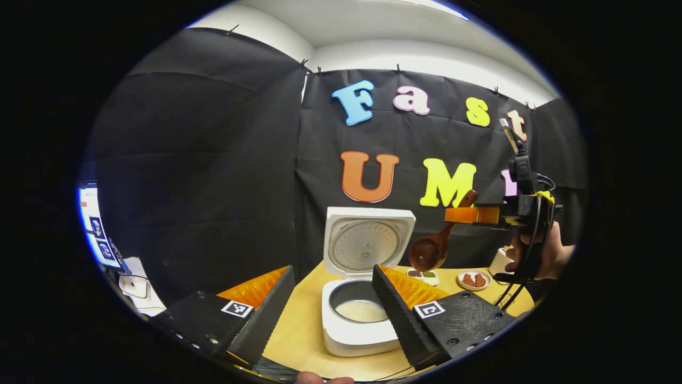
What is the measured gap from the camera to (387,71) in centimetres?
78.9

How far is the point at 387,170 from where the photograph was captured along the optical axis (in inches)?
34.03

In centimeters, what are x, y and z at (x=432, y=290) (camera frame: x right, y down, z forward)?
(6.4, 7.5, 8.5)

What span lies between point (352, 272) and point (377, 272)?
1.186 feet

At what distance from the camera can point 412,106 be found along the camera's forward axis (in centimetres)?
78.6

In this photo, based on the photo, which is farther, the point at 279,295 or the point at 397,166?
the point at 397,166

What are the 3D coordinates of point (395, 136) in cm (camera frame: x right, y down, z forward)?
(29.9, -34.8, 84.1)

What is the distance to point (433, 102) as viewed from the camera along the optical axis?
0.742 metres

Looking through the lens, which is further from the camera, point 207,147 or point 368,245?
point 207,147

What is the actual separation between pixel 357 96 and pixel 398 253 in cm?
94.3

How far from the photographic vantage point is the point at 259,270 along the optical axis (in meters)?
0.749

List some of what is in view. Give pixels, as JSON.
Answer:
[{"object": "ceiling", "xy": [373, 26]}, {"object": "lit screen", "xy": [97, 226]}]

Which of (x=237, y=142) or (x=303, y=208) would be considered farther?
(x=303, y=208)

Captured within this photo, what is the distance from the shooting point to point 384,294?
0.106 metres

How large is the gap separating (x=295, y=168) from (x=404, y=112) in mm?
725

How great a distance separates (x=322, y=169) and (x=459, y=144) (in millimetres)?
797

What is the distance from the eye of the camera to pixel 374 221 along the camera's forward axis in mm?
387

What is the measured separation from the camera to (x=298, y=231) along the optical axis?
0.980 metres
